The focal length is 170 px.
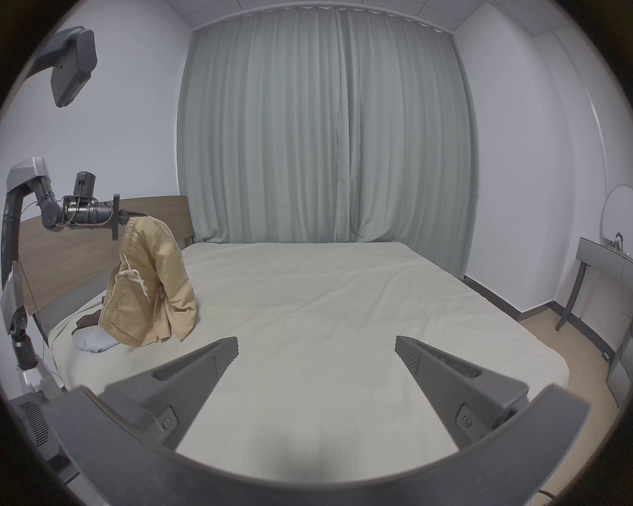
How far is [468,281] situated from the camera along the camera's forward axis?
1353 mm

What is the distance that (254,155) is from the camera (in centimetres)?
126.1

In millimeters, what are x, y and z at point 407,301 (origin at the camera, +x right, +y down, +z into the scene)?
(352, 181, 590)

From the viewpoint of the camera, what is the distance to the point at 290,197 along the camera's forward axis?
139.2cm

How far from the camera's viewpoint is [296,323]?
0.496m

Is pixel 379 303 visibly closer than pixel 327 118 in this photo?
Yes

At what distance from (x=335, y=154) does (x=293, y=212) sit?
0.603m

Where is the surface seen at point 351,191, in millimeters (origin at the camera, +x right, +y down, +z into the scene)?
(293, -502, 1329)

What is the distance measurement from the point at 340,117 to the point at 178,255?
4.664ft

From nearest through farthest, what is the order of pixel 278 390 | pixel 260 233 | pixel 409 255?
pixel 278 390
pixel 409 255
pixel 260 233

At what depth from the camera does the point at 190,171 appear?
1240 millimetres

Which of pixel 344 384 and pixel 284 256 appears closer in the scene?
pixel 344 384

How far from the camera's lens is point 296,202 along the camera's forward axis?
1.393m

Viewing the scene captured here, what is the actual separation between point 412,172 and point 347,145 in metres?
0.587

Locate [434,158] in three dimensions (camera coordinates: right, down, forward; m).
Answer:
(1.034, -0.823, 1.182)

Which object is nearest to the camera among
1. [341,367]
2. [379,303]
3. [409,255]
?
[341,367]

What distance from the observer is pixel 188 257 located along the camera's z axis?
107.4 cm

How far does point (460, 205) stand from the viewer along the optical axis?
1.265 metres

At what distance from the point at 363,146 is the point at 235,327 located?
1467 mm

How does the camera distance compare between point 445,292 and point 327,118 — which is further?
point 327,118

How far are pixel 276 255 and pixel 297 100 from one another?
1.259 m

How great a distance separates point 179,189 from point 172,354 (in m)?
1.581

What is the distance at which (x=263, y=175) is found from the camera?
1347mm
